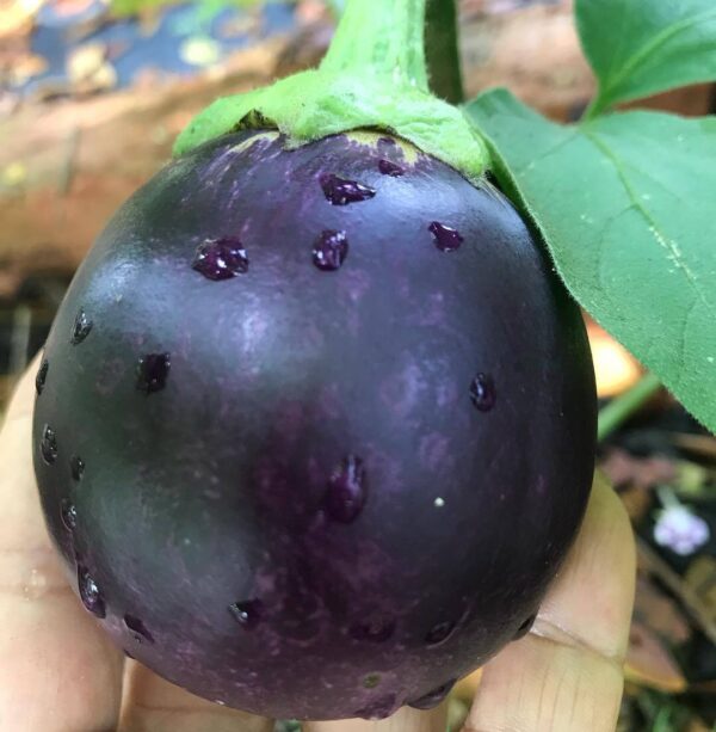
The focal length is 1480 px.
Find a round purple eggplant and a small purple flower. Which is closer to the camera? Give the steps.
Round purple eggplant: at (315, 423), depth ≈ 20.0 cm
Small purple flower: at (680, 530), depth ≈ 34.3 cm
Comparison: 20.0 < 34.3
Closer: round purple eggplant
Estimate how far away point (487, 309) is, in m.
0.207
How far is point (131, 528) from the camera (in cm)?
20.5
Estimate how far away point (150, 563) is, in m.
0.205
